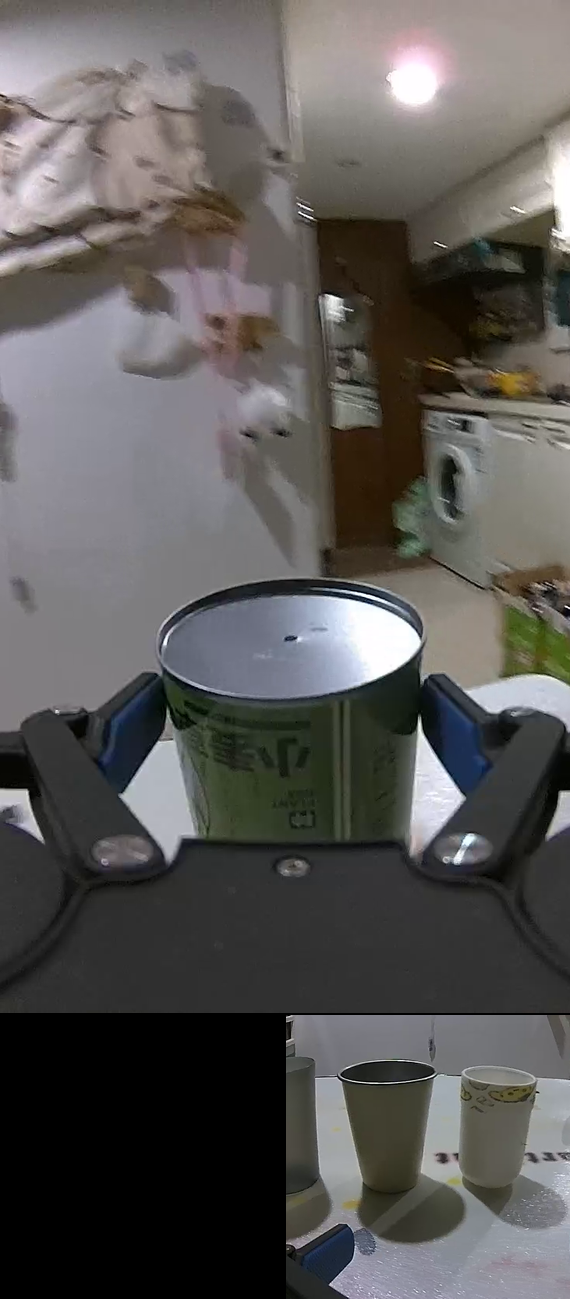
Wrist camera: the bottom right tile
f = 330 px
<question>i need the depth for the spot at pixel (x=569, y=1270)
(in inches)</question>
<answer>Maybe 8.0 in.</answer>
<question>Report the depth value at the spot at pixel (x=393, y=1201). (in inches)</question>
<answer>About 11.0 in.</answer>
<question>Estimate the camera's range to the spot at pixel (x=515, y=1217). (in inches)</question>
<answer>That's 10.1 in.</answer>
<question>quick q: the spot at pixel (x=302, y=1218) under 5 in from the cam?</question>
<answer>no</answer>
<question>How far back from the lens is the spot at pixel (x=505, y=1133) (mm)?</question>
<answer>I'd say 260 mm.</answer>
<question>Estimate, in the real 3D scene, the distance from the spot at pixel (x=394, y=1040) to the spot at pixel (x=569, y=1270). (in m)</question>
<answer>Estimated: 1.131 m.</answer>
